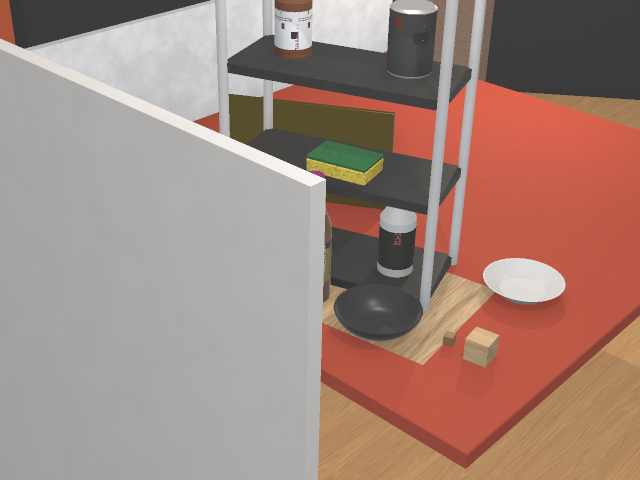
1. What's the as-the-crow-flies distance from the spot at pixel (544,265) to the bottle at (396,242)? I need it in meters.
Somewhere around 0.28 meters.
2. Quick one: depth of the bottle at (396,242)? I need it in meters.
It's about 1.63 meters away.
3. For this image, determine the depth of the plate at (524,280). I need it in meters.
Somewhere near 1.69 meters.
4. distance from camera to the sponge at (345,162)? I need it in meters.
It's about 1.58 meters away.
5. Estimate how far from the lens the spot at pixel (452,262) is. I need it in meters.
It's roughly 1.74 meters from the lens.
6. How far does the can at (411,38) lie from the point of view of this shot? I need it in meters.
It's about 1.47 meters away.
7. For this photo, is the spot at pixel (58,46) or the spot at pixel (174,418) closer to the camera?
Looks like the spot at pixel (174,418).
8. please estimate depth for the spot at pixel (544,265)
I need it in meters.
I'd say 1.70 meters.
